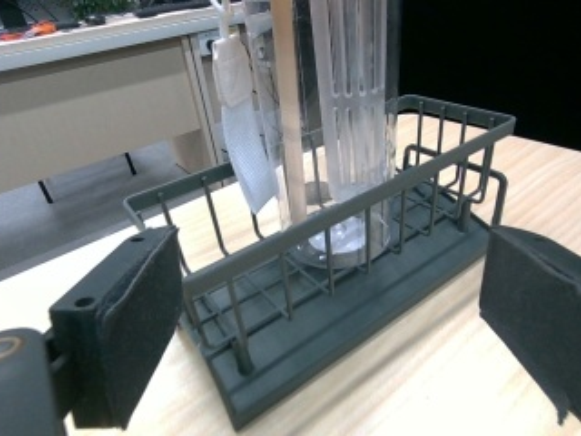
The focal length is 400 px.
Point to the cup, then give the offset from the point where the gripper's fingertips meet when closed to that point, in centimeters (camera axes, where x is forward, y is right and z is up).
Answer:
[354,109], offset (8.2, 2.0, 6.1)

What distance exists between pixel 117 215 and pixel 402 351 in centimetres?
181.0

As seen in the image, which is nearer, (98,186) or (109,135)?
(109,135)

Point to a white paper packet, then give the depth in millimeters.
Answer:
[244, 128], 219 millimeters

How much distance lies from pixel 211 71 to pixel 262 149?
1486 millimetres

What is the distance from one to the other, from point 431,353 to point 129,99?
1480mm

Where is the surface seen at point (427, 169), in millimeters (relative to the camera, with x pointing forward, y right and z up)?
(214, 75, 26)

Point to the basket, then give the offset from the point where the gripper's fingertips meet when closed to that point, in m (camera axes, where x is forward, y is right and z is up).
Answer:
(342, 273), offset (0.150, 0.022, -0.029)

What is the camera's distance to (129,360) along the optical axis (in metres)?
0.074

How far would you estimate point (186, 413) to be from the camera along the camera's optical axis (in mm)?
223

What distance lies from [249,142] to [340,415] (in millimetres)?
159

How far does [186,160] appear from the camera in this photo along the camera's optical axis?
200.7cm

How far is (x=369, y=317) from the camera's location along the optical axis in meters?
0.249

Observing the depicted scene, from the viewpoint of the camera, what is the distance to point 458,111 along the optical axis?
28.0 cm

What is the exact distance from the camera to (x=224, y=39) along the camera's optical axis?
196 mm

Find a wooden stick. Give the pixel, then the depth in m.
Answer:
[287, 109], 0.197 m

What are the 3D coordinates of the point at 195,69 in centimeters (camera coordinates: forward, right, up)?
(154.0, -37.0, 57.6)

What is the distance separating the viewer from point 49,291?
0.327 m

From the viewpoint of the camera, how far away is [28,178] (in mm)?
1382

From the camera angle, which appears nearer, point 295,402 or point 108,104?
point 295,402

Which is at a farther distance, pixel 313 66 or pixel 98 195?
pixel 98 195
